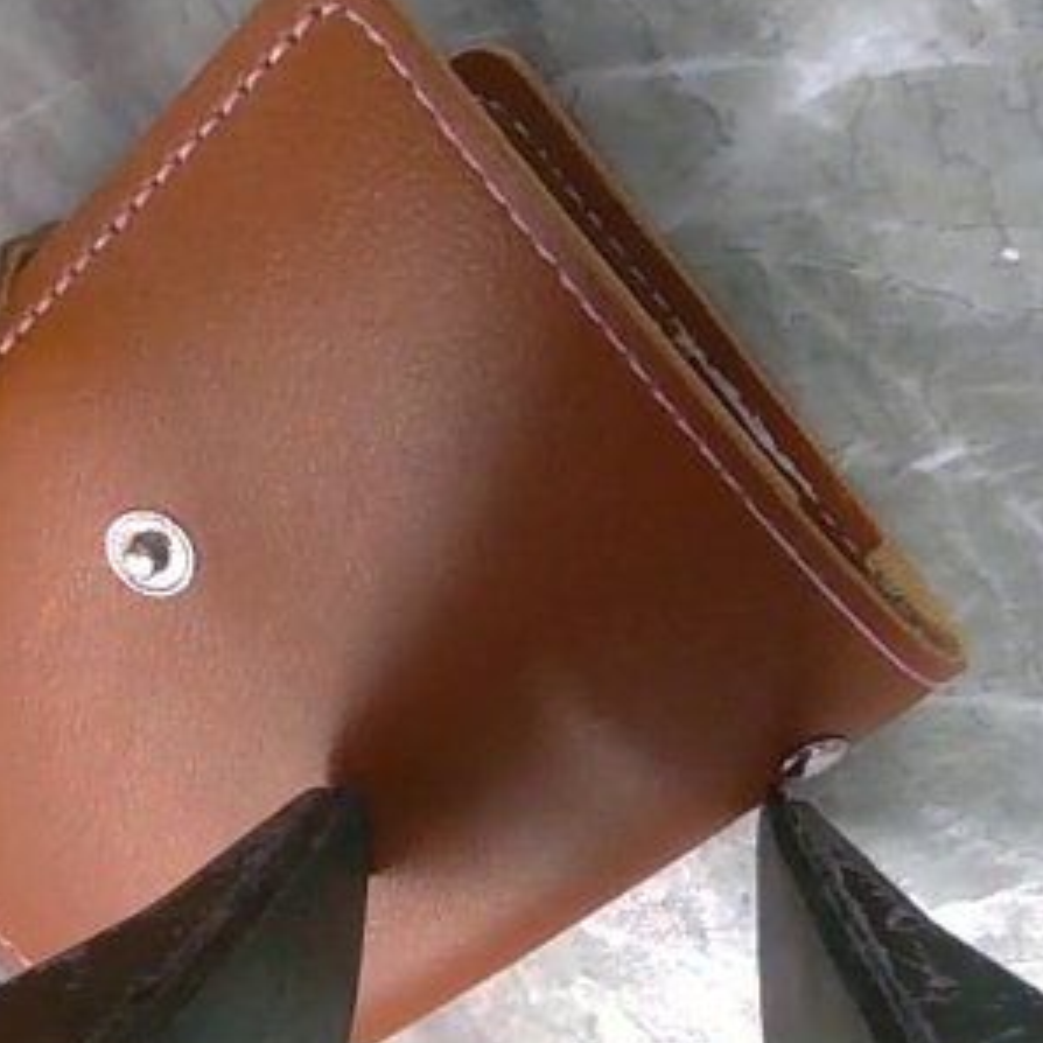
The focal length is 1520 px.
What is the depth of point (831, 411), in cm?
13.9
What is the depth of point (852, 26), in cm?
12.6
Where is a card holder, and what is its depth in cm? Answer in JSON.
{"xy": [334, 537], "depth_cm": 13.5}
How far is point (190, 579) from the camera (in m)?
0.14
